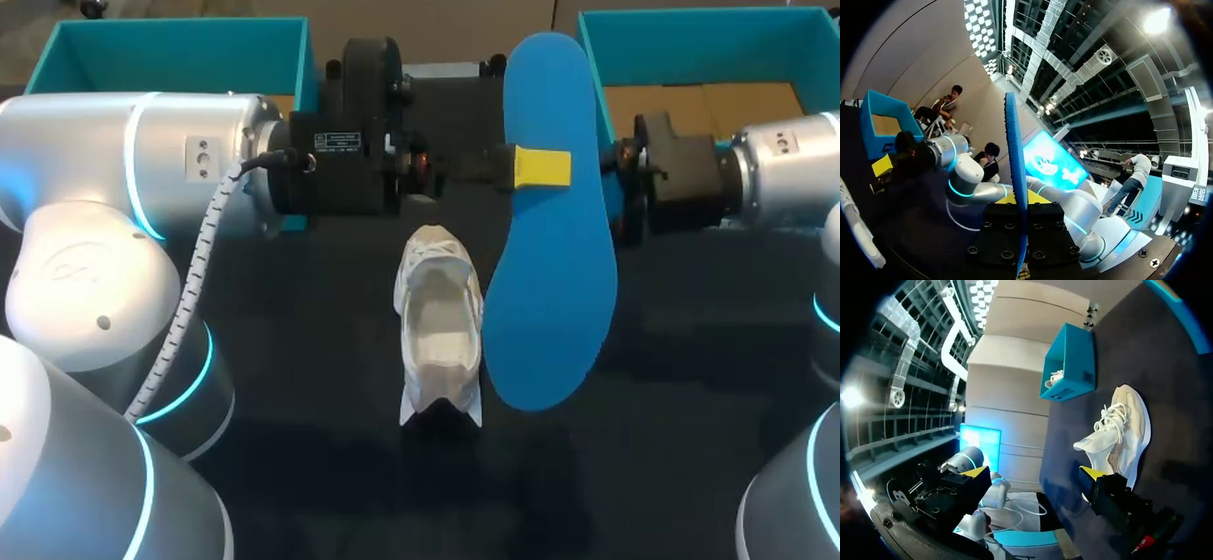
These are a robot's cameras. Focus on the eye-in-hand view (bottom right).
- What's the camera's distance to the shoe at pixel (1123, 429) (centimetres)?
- 19.1 cm
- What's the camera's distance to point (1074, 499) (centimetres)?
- 42.9 cm
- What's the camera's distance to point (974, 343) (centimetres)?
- 487.3 cm
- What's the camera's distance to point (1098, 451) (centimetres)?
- 17.8 cm
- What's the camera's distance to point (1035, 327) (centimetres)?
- 160.7 cm
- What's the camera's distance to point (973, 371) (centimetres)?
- 154.7 cm
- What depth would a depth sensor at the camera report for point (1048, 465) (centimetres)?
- 83.2 cm
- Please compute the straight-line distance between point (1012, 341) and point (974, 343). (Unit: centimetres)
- 506.1 cm
